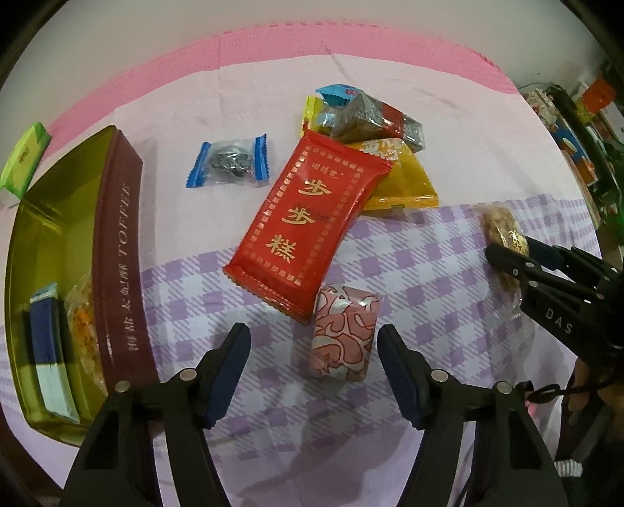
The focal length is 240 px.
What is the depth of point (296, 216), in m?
0.14
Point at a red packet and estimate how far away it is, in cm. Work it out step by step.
Pixel: (308, 226)
Edge pixels: (264, 199), (341, 240)
Apparent size = sqrt((341 - 264)**2 + (240 - 199)**2) = 87 px
Real size ~ 5.2 cm
Distance = focal length * real size / apparent size = 240 * 5.2 / 87 = 14.3 cm
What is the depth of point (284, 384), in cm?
12.7
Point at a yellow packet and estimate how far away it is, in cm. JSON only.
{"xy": [402, 183], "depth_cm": 14.1}
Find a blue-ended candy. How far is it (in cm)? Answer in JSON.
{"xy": [230, 162], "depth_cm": 14.9}
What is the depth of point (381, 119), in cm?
13.3
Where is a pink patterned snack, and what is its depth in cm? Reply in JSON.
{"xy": [343, 332], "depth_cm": 11.6}
